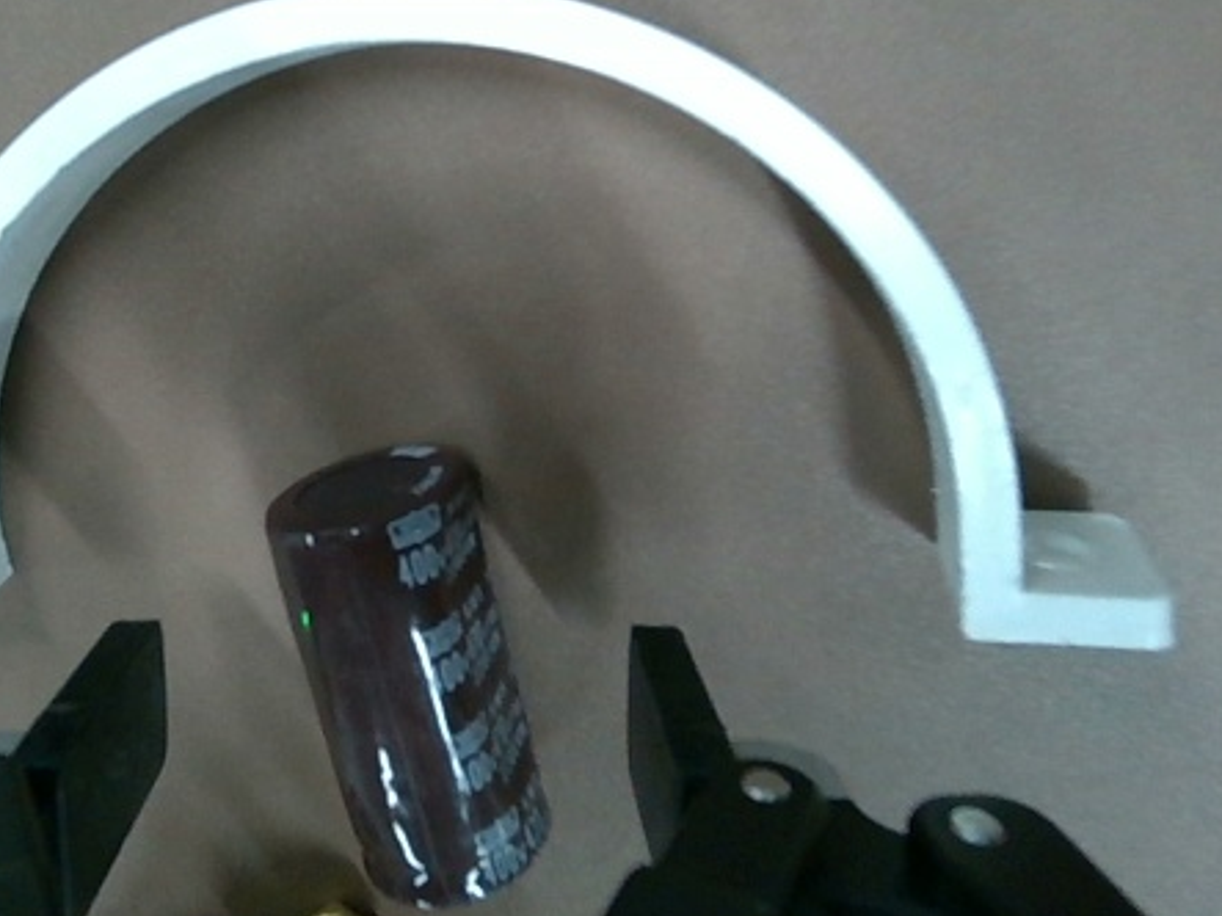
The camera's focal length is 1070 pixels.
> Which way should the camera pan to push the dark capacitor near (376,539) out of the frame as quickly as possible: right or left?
Right
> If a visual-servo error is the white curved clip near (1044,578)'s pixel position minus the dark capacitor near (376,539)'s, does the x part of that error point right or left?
Right
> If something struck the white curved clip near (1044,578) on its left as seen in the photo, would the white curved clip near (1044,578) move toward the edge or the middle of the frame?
The edge
